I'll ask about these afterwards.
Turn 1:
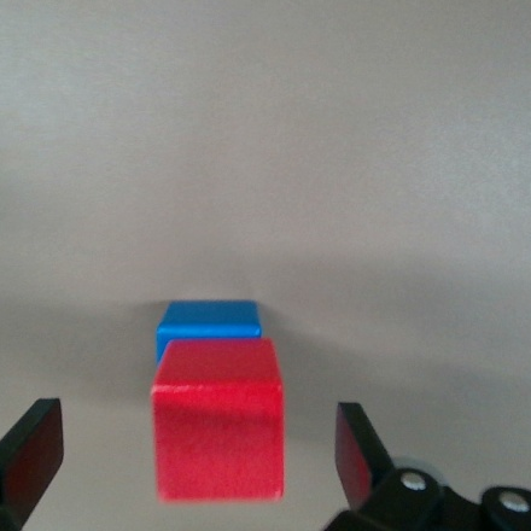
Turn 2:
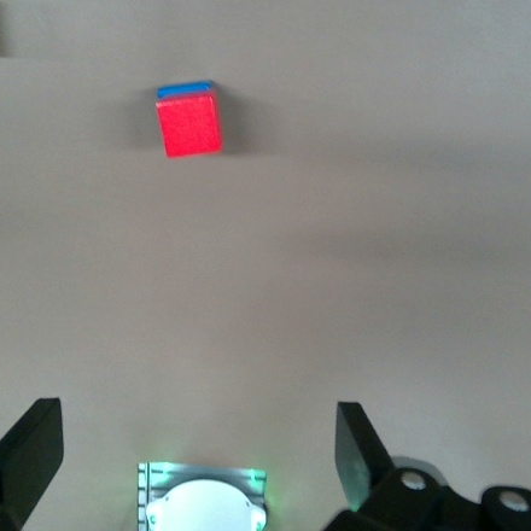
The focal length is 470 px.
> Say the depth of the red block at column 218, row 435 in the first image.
around 0.173m
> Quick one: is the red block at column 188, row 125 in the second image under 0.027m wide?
no
